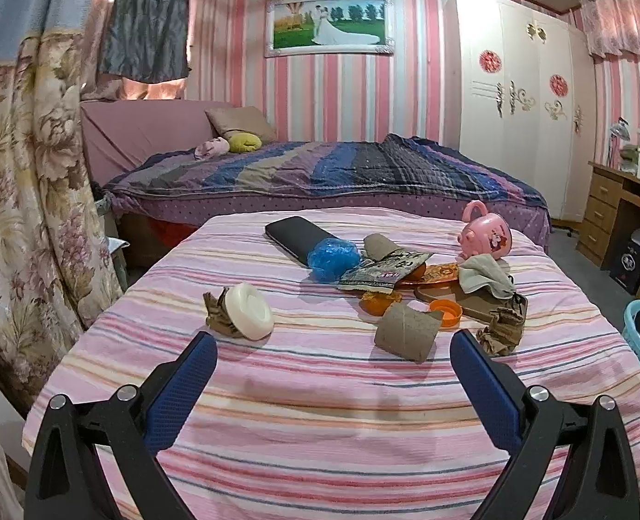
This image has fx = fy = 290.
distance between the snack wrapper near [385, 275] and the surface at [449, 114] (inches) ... 106
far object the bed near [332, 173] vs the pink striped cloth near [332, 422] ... bed
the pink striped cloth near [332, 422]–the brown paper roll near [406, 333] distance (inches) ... 4
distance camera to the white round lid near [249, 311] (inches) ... 11
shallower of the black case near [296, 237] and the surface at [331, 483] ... surface at [331, 483]
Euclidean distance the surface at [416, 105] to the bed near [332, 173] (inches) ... 81
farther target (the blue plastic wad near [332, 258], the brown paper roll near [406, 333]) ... blue plastic wad
